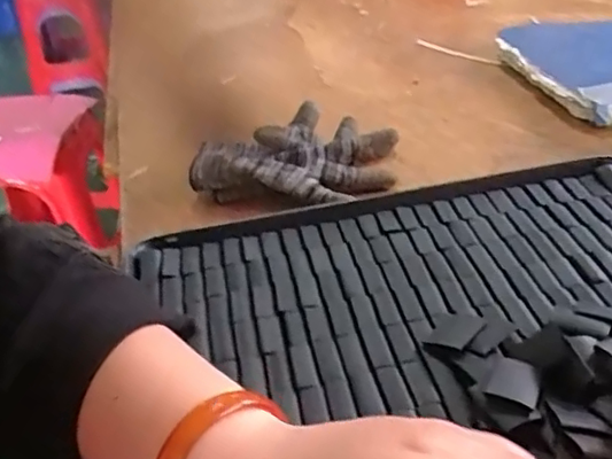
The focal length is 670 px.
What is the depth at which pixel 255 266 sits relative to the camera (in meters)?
0.474

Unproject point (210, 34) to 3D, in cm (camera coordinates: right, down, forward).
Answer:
(-16.9, -34.6, 118.6)

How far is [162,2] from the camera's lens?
1.350 meters

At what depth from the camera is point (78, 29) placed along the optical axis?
2.666m

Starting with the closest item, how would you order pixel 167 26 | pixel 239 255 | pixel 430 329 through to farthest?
pixel 430 329
pixel 239 255
pixel 167 26

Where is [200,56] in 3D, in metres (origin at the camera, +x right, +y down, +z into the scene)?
(-0.188, -0.307, 1.185)

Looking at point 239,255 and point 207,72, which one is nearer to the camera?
point 239,255

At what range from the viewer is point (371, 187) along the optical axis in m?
0.561

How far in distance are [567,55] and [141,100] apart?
765 millimetres

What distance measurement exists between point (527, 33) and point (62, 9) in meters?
2.340

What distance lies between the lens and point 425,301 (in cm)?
42.5

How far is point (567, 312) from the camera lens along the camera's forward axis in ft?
1.277

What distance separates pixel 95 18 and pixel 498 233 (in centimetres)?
252.9

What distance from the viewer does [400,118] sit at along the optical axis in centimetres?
69.3

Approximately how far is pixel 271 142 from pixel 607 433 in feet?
1.219

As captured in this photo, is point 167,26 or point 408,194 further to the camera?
point 167,26

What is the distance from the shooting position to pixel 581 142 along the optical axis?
0.614 m

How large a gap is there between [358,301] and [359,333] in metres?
0.033

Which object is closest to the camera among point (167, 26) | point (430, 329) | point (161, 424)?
point (161, 424)

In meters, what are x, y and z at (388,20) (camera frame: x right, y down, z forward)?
(0.124, -0.314, 1.000)

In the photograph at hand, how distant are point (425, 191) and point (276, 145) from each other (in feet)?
0.470

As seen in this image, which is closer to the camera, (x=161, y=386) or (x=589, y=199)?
(x=161, y=386)

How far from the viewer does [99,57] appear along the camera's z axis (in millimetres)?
2645
